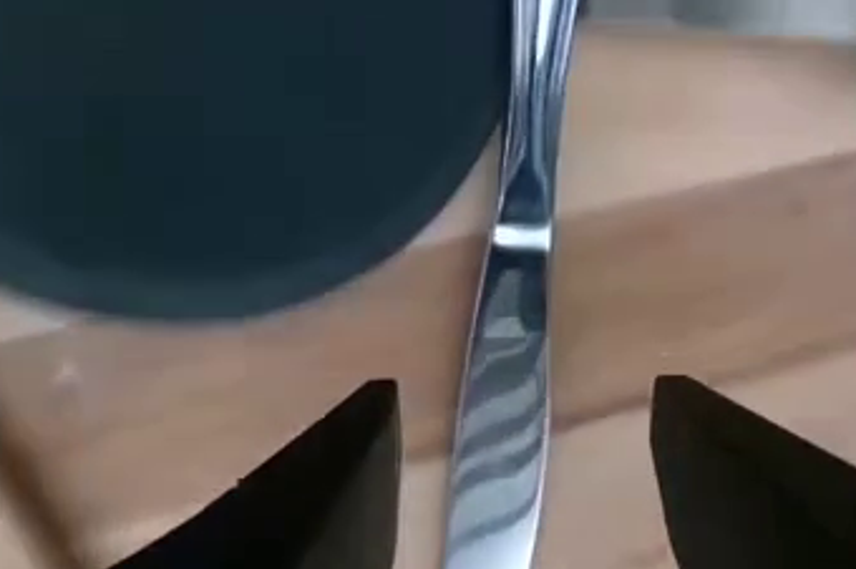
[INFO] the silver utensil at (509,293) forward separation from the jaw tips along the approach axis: 5.5 cm
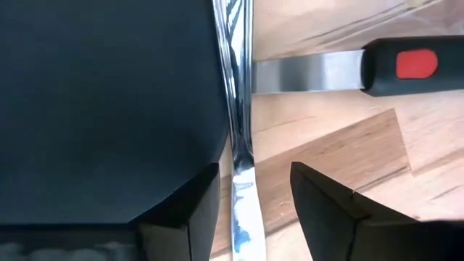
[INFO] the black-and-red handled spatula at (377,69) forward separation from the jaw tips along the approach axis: 1.2 cm
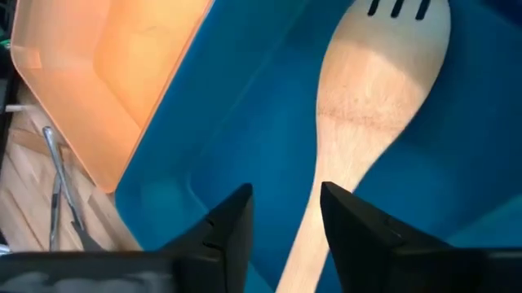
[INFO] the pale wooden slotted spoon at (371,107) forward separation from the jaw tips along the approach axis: 3.4 cm
